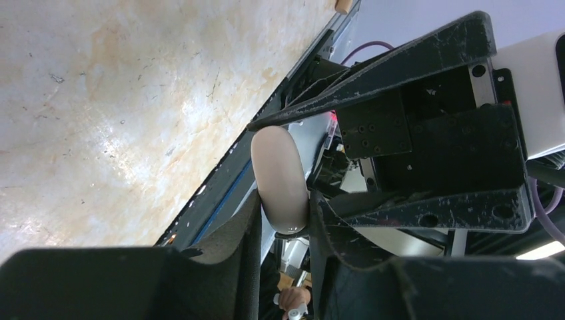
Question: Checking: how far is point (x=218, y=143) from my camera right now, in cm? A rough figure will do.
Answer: Somewhere near 30 cm.

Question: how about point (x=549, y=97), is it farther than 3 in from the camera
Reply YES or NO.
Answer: YES.

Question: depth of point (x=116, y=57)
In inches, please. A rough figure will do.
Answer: Maybe 6 in.

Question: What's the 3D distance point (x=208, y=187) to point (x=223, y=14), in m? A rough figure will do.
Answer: About 0.18 m.

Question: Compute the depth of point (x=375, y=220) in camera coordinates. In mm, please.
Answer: That's 153 mm.

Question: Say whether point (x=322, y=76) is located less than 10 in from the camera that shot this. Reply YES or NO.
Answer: NO.

